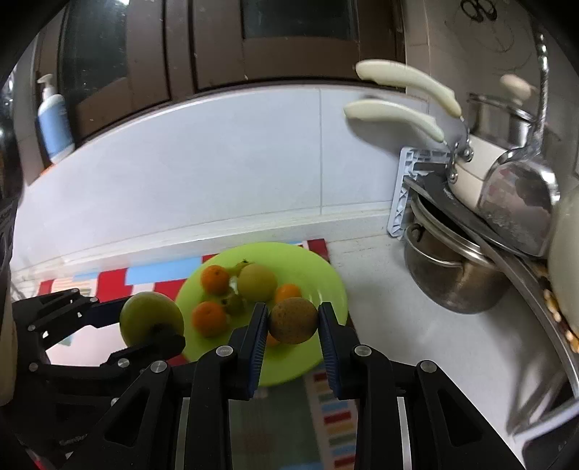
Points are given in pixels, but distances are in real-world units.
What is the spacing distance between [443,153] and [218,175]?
1.150 feet

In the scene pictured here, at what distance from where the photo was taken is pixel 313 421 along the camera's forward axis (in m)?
0.166

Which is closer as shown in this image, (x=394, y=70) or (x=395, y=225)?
(x=394, y=70)

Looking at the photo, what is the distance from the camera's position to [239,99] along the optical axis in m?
0.230

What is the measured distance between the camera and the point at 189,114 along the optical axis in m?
0.228

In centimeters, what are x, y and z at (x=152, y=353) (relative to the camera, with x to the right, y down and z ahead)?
(-8.1, 6.1, 9.9)

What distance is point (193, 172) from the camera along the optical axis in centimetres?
27.9

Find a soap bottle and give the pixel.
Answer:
(54, 119)

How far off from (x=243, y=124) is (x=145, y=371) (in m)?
0.283

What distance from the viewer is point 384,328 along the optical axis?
244 mm

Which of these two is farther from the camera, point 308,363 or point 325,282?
point 325,282

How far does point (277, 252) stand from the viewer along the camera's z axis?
0.334 metres

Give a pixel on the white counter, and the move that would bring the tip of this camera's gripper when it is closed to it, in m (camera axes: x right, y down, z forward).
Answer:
(391, 325), offset (0.121, 0.060, 0.116)

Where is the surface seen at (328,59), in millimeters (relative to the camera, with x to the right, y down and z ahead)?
(55, -298, 254)

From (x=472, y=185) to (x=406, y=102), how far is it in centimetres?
17.1

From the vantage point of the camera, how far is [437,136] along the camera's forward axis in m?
0.201

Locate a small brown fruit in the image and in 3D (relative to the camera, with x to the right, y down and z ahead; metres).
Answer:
(292, 320), at (0.000, 0.037, 0.109)

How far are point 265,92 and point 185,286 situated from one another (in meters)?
0.282

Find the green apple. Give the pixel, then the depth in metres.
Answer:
(150, 318), 0.115 metres

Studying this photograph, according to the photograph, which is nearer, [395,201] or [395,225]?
[395,201]

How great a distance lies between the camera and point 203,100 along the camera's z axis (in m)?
0.223
